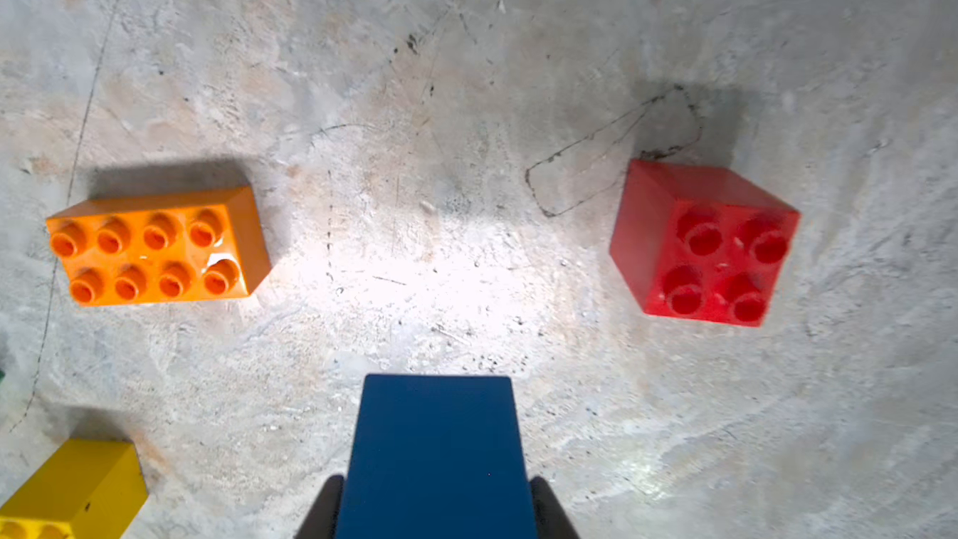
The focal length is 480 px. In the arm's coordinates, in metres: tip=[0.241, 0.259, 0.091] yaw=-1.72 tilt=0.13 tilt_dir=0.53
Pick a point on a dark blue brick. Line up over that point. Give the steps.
Dark blue brick: pixel (433, 445)
Going straight down, the gripper lands at: (433, 505)
Gap right in the image ~ 0.000 m
Gap up in the image ~ 0.015 m
Image right, in the arm's axes = (cos(yaw), sin(yaw)) = (cos(-1.72), sin(-1.72)) = (-0.149, -0.989)
Image up, in the arm's axes = (-sin(yaw), cos(yaw)) = (0.989, -0.149)
Move = gap right * image right + gap up * image up = 0.000 * (-0.149, -0.989) + 0.015 * (0.989, -0.149) = (0.015, -0.002) m
New position = tip + move = (0.241, 0.259) + (0.015, -0.002) = (0.256, 0.257) m
Distance to move = sqrt(0.015**2 + (-0.002)**2) = 0.015 m
Lined up before the move (within 0.02 m)? 0.015 < 0.02, so yes
